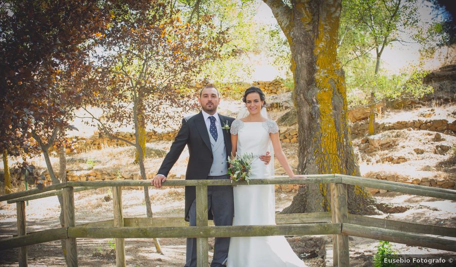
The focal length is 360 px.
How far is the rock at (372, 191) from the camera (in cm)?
988.3
